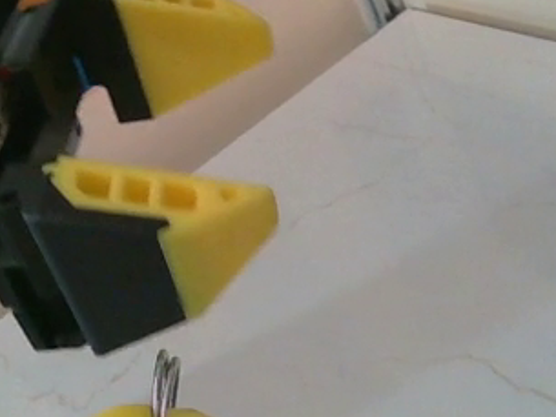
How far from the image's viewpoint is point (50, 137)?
245 millimetres

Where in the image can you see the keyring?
[163, 386]

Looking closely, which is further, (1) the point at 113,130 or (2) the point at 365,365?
(1) the point at 113,130

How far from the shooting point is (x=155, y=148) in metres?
0.846

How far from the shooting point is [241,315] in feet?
2.020

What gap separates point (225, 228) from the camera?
0.195 m

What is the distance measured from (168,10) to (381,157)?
1.458 ft

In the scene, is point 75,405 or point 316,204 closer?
point 75,405

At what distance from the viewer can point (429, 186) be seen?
2.095 ft

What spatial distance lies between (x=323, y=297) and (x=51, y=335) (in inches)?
15.37

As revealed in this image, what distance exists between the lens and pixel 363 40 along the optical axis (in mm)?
946

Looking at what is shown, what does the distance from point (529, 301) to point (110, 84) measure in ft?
1.130

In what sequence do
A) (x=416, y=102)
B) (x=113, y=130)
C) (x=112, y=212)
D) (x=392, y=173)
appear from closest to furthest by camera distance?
(x=112, y=212)
(x=392, y=173)
(x=416, y=102)
(x=113, y=130)

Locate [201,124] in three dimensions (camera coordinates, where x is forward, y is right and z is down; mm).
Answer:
(865, -93, -102)

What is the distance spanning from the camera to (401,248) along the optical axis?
60.0cm

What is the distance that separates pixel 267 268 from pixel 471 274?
176 mm

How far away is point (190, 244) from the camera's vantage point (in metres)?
0.187

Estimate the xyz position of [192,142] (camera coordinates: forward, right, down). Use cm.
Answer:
(86.8, -10.5, -8.0)
